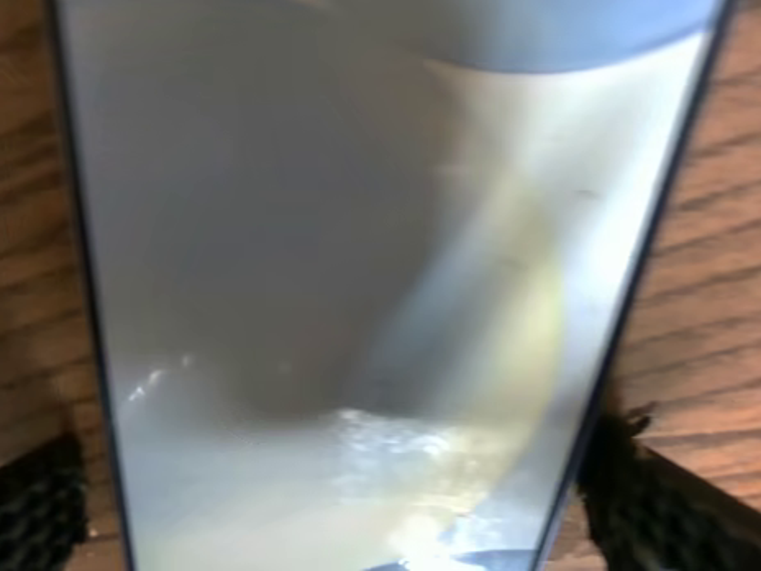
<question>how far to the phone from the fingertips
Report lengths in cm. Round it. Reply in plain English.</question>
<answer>Estimated at 6 centimetres.</answer>
